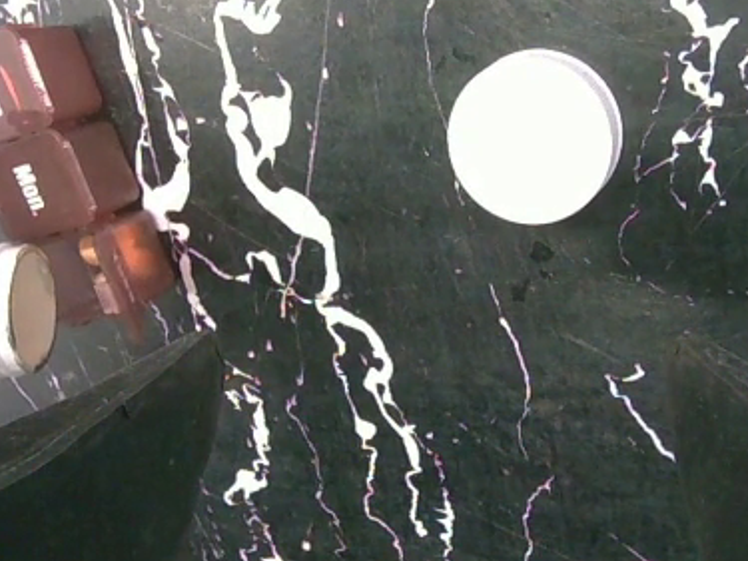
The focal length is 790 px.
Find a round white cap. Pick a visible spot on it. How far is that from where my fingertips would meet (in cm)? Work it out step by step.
Where the fingertips would meet: at (440, 351), depth ~ 14.9 cm
Round white cap: at (535, 136), depth ~ 17.8 cm
Ahead = object depth - fingertip depth = 17.8 - 14.9 = 2.9 cm
Right of the fingertips ~ 2.1 cm
Down from the fingertips ~ -4.5 cm
Distance = sqrt(ahead**2 + right**2 + down**2) = sqrt(2.9**2 + 2.1**2 + (-4.5)**2) = 5.8 cm
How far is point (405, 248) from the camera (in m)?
0.21
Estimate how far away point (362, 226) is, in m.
0.22
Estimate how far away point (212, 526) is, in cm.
28.5
